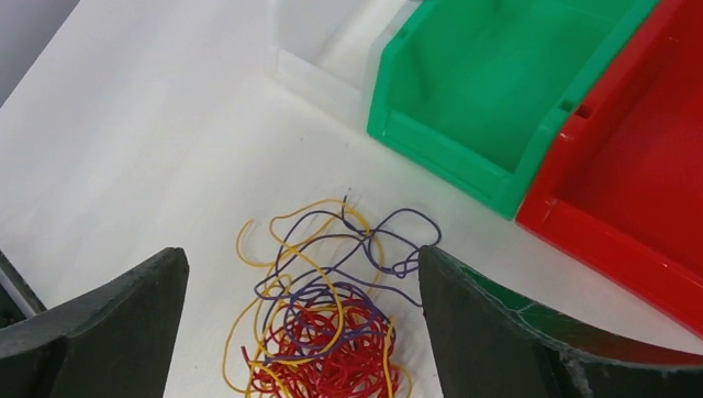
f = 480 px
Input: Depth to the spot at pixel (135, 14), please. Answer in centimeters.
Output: approx. 55.0 cm
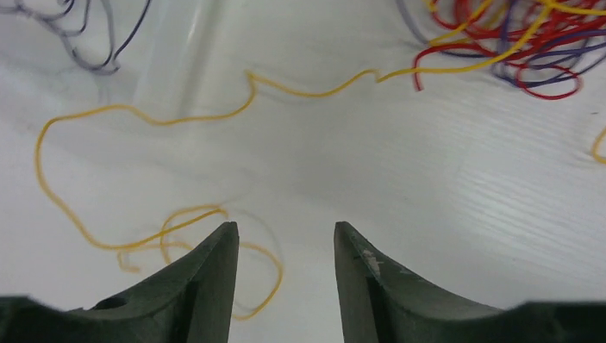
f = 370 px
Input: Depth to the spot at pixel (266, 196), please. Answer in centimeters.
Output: approx. 26.6 cm
